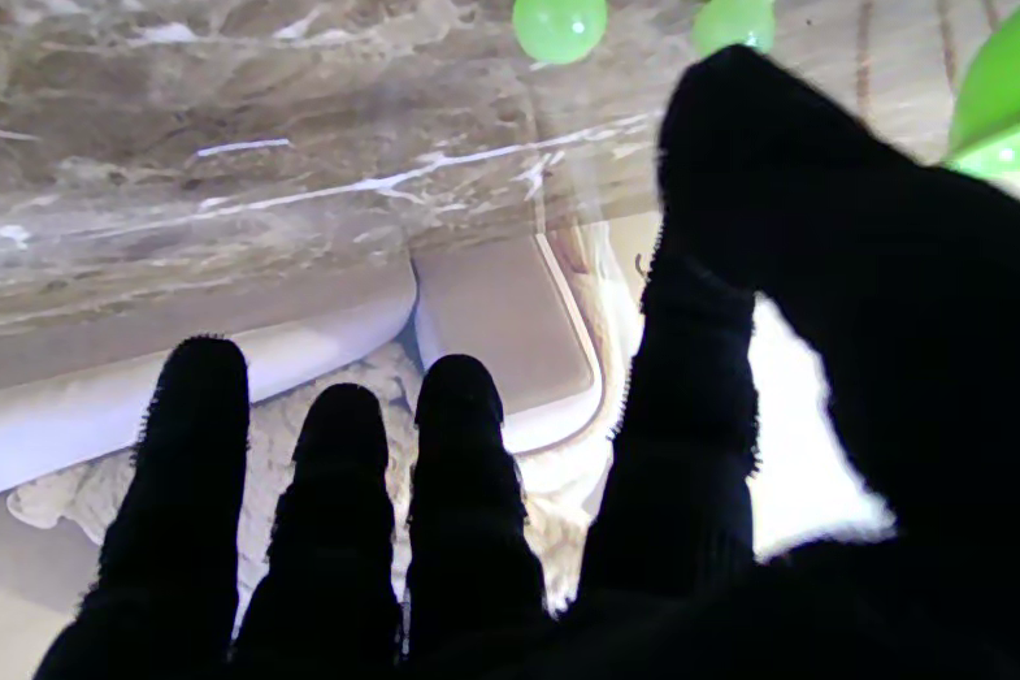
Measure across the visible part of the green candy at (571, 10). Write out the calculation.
Real size ≈ 2.0 cm
Endpoints: (514, 30), (604, 0)
Size in pixels = √((604 - 514)² + (30 - 0)²) = 95 px
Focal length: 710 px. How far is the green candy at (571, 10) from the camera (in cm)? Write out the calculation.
Distance from the camera = focal length × real size / size in pixels = 710 × 2.0 / 95 = 14.9 cm
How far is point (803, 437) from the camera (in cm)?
47.3
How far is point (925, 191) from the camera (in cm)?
6.3
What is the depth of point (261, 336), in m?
0.390
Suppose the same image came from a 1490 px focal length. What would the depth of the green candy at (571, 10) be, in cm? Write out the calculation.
Distance from the camera = focal length × real size / size in pixels = 1490 × 2.0 / 95 = 31.4 cm
